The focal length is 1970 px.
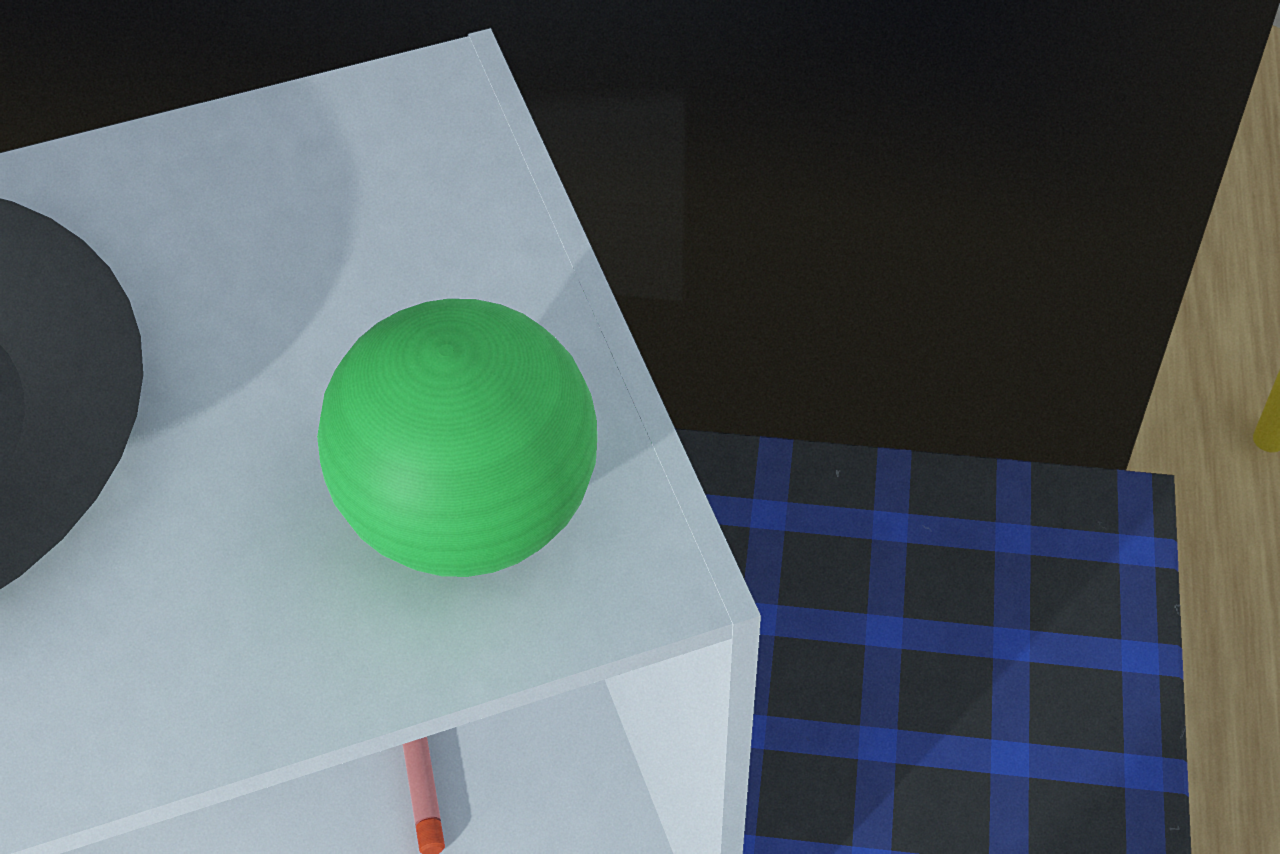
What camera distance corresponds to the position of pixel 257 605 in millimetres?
483

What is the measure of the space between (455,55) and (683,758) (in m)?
0.225

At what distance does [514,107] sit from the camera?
0.584 m

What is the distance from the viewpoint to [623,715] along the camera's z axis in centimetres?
69.5

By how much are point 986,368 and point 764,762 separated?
10.75 inches

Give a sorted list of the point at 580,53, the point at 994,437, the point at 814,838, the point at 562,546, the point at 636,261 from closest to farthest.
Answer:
1. the point at 562,546
2. the point at 814,838
3. the point at 580,53
4. the point at 636,261
5. the point at 994,437

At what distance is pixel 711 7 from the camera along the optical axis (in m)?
0.749

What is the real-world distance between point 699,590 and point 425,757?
0.235 metres

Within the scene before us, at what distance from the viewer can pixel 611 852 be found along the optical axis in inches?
26.57

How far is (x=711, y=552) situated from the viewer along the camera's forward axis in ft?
1.609

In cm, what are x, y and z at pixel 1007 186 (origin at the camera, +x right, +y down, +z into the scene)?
(15.1, -9.9, 80.6)

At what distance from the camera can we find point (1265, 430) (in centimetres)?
165.5

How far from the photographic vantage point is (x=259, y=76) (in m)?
0.809

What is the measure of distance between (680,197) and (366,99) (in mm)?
267

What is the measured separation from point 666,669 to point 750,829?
0.127 m

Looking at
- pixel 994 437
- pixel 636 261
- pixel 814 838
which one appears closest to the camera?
pixel 814 838

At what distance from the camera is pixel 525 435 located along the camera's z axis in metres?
0.443

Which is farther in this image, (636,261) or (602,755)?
(636,261)

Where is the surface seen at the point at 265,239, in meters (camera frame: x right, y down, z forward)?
(-0.106, -0.053, 0.555)

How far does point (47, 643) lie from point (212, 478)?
0.194 ft

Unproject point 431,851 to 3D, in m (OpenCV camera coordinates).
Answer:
(-0.071, 0.145, 0.671)

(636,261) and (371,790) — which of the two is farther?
(636,261)

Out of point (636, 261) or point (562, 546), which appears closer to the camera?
point (562, 546)
